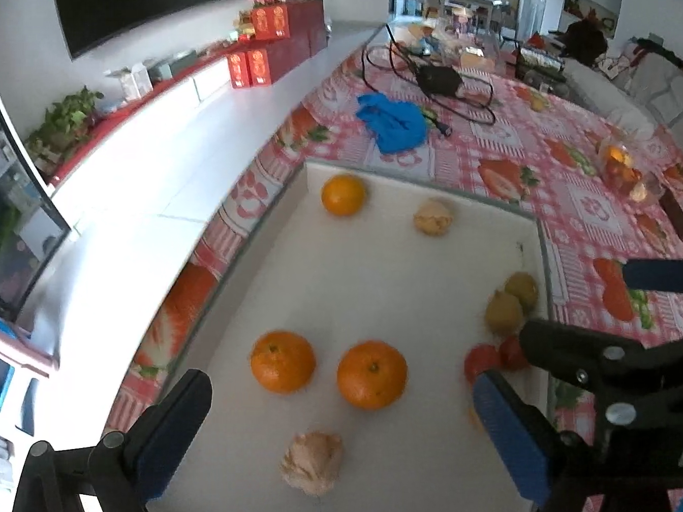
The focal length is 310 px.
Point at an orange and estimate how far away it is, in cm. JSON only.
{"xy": [282, 359], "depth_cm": 15.6}
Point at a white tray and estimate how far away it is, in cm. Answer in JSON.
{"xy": [424, 506], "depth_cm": 13.5}
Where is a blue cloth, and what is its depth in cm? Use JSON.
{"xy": [398, 125], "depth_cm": 33.9}
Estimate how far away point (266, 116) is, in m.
1.520
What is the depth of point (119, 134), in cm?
108.9
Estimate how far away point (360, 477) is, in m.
0.147
